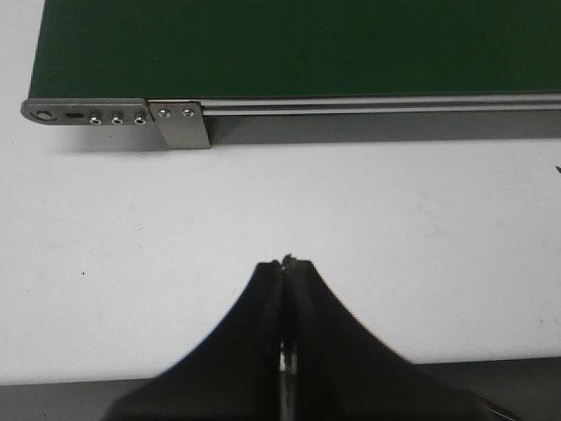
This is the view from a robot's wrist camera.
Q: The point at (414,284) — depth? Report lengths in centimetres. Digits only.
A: 32.2
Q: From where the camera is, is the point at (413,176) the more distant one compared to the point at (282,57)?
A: yes
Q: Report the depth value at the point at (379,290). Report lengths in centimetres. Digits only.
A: 32.0
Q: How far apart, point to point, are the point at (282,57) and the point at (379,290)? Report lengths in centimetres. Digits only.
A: 18.0
